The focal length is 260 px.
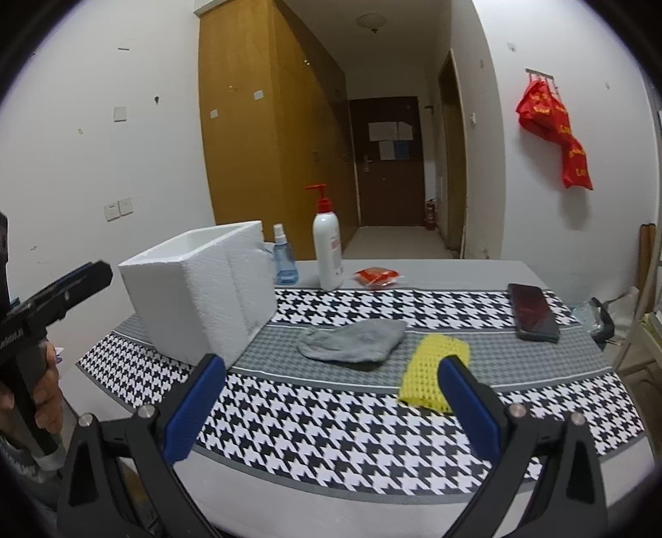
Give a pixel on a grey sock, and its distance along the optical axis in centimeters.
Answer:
(353, 340), 32.5 centimeters

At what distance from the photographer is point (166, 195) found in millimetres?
1252

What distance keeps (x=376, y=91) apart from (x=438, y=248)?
2.54 metres

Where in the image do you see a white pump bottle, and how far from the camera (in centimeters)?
(327, 245), 45.8 centimeters

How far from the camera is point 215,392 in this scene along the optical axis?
0.303ft

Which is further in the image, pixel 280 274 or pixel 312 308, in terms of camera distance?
pixel 280 274

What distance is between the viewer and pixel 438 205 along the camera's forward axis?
3.34m

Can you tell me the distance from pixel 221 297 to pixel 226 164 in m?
1.53

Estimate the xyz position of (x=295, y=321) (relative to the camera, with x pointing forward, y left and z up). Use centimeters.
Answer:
(40.6, 5.8, -8.5)

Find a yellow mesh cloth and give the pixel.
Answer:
(431, 372)

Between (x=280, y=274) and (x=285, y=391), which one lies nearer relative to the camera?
(x=285, y=391)

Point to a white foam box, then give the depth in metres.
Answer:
[201,287], 0.262 metres

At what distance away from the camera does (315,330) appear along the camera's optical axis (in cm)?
33.9

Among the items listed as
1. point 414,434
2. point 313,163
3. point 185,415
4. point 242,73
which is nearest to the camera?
point 185,415

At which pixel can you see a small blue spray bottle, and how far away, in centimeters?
[285, 262], 53.1 centimeters

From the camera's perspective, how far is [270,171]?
1.47 m

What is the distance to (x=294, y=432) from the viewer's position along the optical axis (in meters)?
0.21

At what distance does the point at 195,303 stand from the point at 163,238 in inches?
51.81

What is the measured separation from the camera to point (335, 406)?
24.3 centimetres

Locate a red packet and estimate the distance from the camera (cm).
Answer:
(377, 276), 47.4 cm

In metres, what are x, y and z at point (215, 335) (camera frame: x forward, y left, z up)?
(0.281, 0.141, -0.079)

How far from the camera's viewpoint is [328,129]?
2396 millimetres

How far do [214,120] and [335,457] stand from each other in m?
1.88
